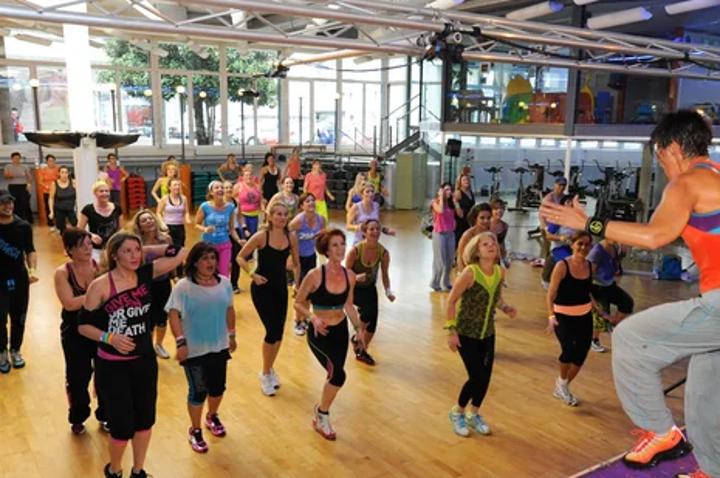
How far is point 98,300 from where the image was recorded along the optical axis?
130 inches

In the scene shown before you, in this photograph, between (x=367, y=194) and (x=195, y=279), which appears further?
(x=367, y=194)

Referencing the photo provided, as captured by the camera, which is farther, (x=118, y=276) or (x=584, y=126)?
(x=584, y=126)

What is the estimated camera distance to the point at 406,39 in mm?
7275

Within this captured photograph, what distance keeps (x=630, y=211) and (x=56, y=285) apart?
10723 mm

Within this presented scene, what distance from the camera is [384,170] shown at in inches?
682

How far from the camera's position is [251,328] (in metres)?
6.80

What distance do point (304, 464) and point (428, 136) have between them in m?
15.2

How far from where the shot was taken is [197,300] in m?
3.76

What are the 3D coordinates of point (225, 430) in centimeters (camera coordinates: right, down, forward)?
(-91, 130, 438)

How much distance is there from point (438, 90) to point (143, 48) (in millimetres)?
7966

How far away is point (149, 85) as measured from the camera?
18.0 metres

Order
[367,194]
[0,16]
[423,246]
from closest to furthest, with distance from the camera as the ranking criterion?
[0,16], [367,194], [423,246]

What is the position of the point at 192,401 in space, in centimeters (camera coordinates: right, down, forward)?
(-102, 99, 397)

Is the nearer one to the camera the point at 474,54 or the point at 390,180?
the point at 474,54

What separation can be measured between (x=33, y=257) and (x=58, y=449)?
176 centimetres

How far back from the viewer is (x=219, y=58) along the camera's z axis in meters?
18.8

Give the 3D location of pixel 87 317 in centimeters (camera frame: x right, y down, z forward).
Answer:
(-142, 41, 341)

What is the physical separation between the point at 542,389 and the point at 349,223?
292 centimetres

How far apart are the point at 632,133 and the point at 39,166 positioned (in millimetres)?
12533

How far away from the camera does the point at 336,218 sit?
15117 millimetres

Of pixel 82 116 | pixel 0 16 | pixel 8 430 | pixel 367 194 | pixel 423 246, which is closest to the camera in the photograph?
pixel 8 430

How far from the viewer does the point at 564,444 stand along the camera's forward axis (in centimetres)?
429
